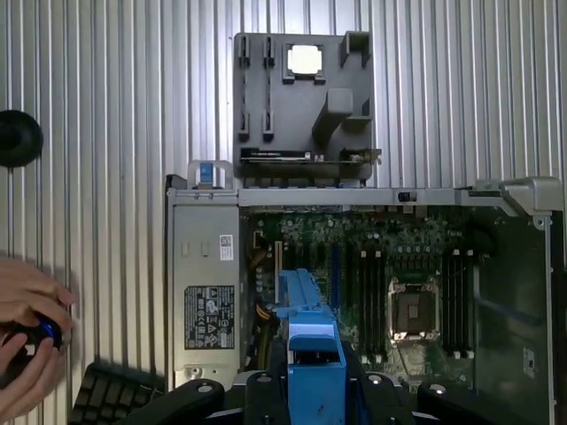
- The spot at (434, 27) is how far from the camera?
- about 54.0 centimetres
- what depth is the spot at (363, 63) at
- about 51.7 centimetres
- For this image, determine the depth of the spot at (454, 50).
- about 54.0 centimetres
